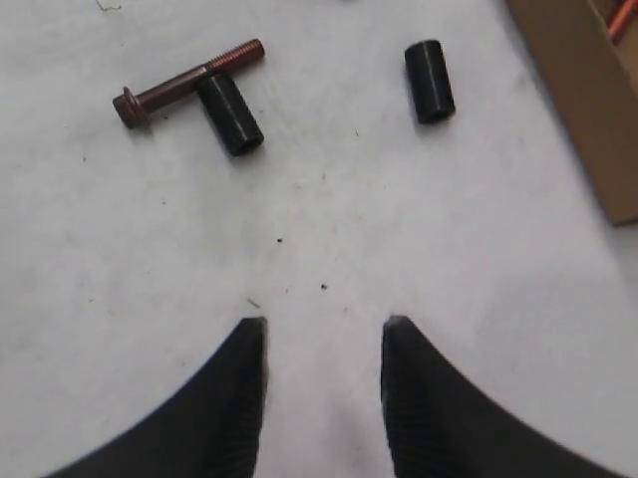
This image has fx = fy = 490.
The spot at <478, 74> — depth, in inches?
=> It's about 9.5 in away.
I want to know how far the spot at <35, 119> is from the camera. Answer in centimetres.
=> It's roughly 23.4 cm from the lens.
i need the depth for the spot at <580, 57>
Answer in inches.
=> Estimated at 8.3 in.
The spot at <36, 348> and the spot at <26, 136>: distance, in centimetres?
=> approx 9.8 cm
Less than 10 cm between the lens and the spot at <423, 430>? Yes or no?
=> yes
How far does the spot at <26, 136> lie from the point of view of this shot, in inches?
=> Estimated at 9.2 in.
